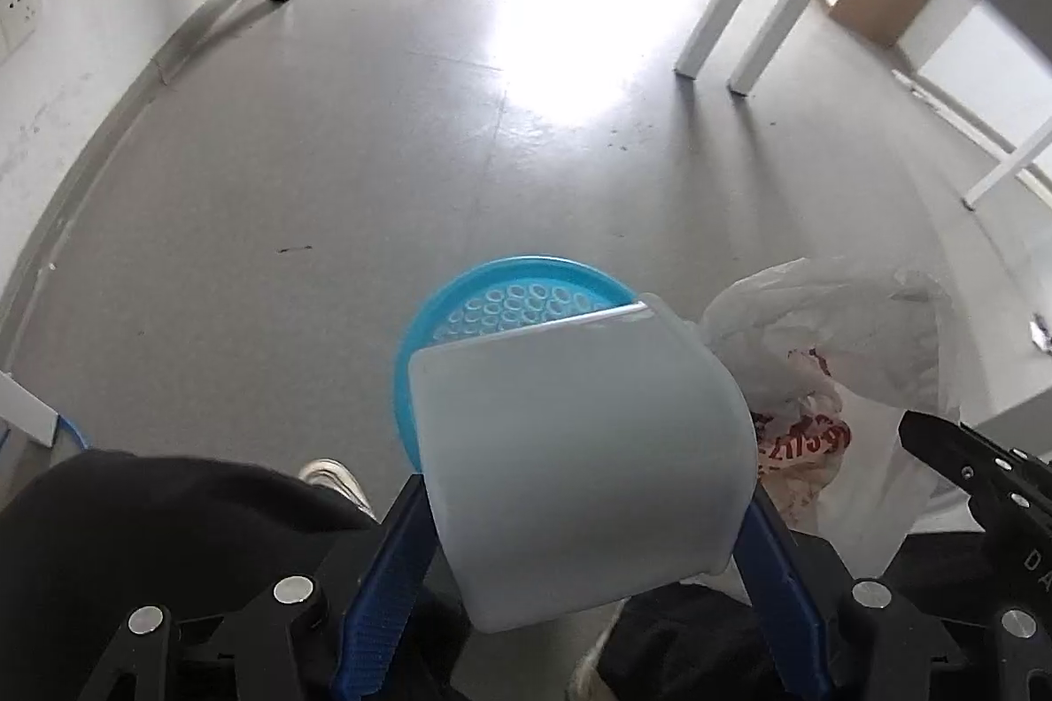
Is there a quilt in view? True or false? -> false
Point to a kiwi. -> This photo doesn't show any kiwi.
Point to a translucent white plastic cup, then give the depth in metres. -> <584, 476>, 0.097 m
